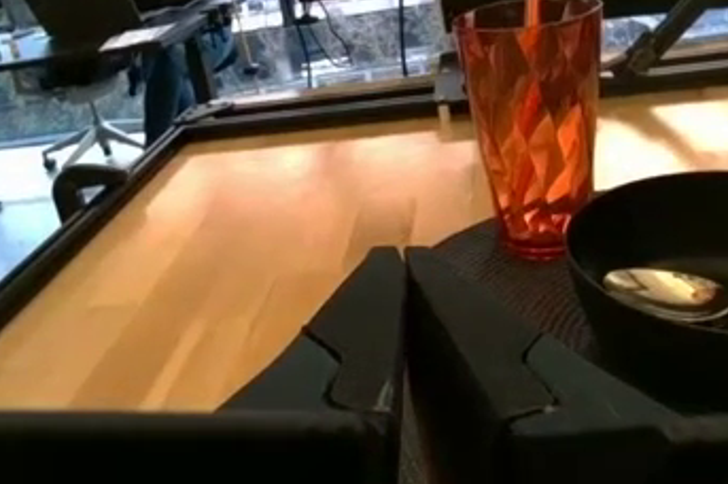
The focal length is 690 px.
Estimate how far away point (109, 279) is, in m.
0.522
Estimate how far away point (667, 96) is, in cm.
68.3
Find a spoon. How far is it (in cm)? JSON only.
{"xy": [680, 296], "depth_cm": 34.6}
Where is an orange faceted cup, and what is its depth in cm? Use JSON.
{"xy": [529, 62], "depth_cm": 39.0}
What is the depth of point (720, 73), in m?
0.688
